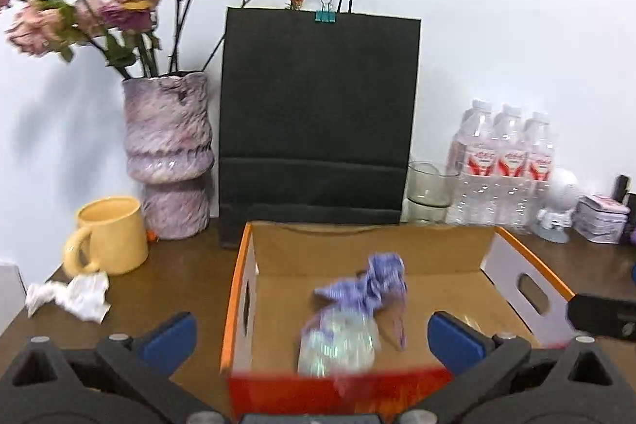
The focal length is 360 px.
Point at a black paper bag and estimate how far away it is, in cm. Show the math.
Pixel: (318, 119)
Edges: (218, 126), (411, 136)
Apparent span = √((411 - 218)² + (136 - 126)²) = 193 px
Actual span ≈ 25.5 cm
Distance = focal length × actual span / apparent span = 360 × 25.5 / 193 = 47.6 cm
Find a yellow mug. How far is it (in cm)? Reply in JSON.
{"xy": [109, 236], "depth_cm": 40.5}
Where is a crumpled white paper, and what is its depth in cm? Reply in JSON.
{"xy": [72, 296], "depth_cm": 35.0}
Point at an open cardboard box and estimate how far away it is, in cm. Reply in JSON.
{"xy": [529, 287], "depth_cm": 37.3}
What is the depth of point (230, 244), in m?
0.51
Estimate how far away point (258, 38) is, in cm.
41.6
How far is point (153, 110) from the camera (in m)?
0.43
